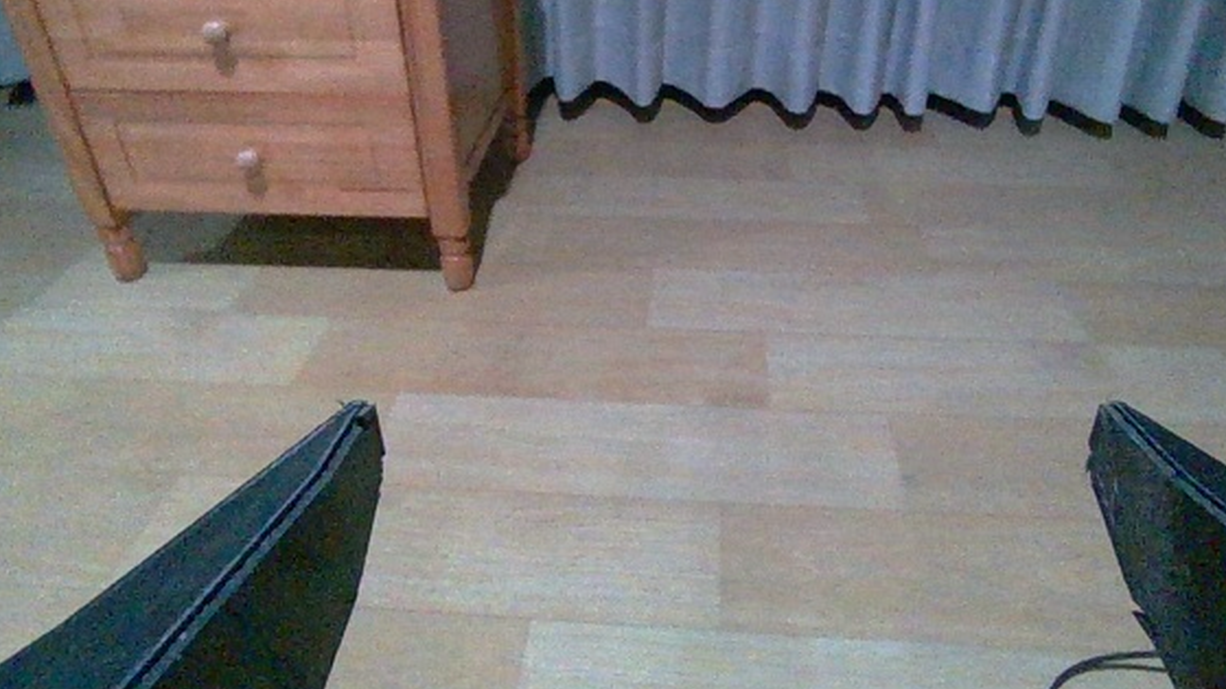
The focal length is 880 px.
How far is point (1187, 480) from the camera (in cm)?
8.5
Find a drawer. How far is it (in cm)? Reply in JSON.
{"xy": [301, 22], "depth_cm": 86.3}
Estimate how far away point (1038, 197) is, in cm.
125.9
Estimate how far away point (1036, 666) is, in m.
0.649
